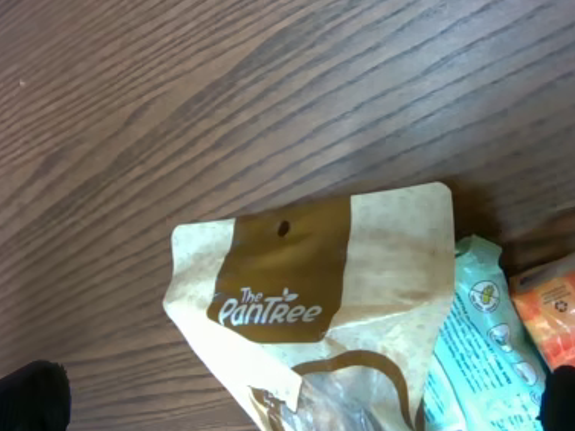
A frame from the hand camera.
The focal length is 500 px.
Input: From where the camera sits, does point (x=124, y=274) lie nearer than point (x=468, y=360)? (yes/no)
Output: No
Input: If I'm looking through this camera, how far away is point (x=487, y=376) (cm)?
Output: 20.4
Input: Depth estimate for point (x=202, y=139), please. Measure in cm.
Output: 25.5
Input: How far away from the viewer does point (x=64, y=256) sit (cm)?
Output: 30.8
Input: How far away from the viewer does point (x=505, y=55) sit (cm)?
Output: 19.5
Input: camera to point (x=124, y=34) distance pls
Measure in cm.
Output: 25.7
